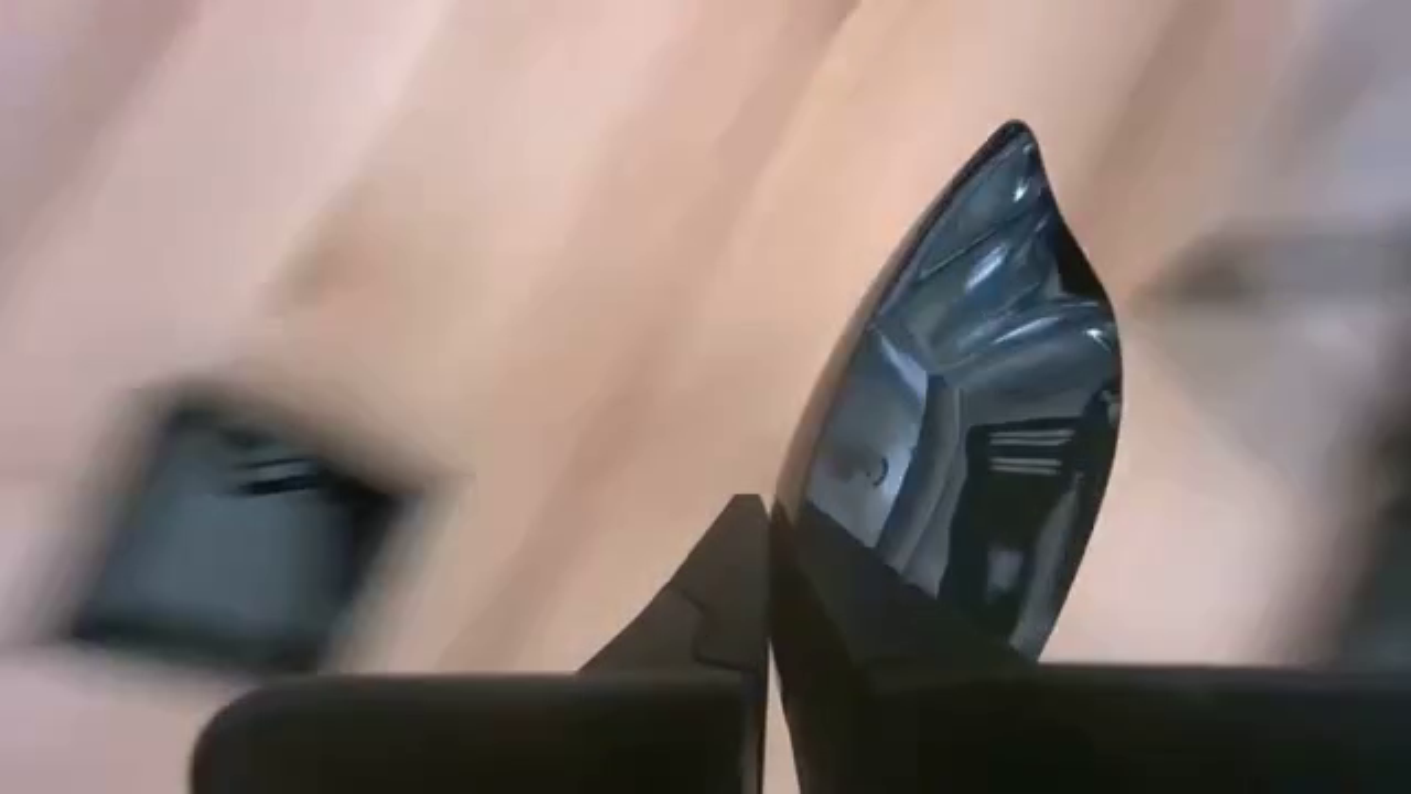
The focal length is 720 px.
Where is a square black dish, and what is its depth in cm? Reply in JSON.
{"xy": [248, 530], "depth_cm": 16.8}
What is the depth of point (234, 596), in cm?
16.7
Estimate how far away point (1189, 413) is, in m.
0.302
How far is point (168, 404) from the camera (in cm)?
16.3
